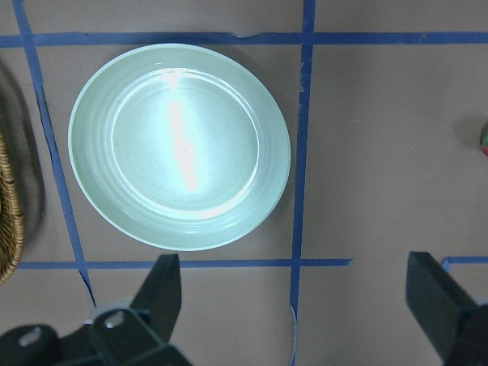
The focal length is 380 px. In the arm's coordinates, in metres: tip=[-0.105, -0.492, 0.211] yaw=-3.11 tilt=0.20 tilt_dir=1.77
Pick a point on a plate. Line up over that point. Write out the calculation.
Plate: at (179, 139)
Where the gripper would land: (275, 128)
Gap right in the picture ≈ -0.088 m
Gap up in the picture ≈ -0.011 m
Picture right, in the arm's axes = (cos(yaw), sin(yaw)) = (cos(-3.11), sin(-3.11)) = (-1.000, -0.032)
Picture up, in the arm's axes = (-sin(yaw), cos(yaw)) = (0.032, -1.000)
Move = gap right × picture right + gap up × picture up = -0.088 × (-1.000, -0.032) + (-0.011) × (0.032, -1.000) = (0.088, 0.014) m
Goal = tip + move = (-0.105, -0.492) + (0.088, 0.014) = (-0.017, -0.478) m
Length of the move = √(0.088² + 0.014²) = 0.089 m
Lined up to begin with (within 0.02 m)? 0.089 ≥ 0.02, so no
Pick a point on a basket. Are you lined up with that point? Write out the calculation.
Basket: at (11, 218)
Where the gripper would land: (275, 128)
Gap right in the picture ≈ -0.245 m
Gap up in the picture ≈ -0.074 m
Picture right, in the arm's axes = (cos(yaw), sin(yaw)) = (cos(-3.11), sin(-3.11)) = (-1.000, -0.032)
Picture up, in the arm's axes = (-sin(yaw), cos(yaw)) = (0.032, -1.000)
Move = gap right × picture right + gap up × picture up = -0.245 × (-1.000, -0.032) + (-0.074) × (0.032, -1.000) = (0.243, 0.082) m
Goal = tip + move = (-0.105, -0.492) + (0.243, 0.082) = (0.138, -0.410) m
Length of the move = √(0.243² + 0.082²) = 0.256 m
Lined up (within 0.02 m)? 0.256 ≥ 0.02, so no
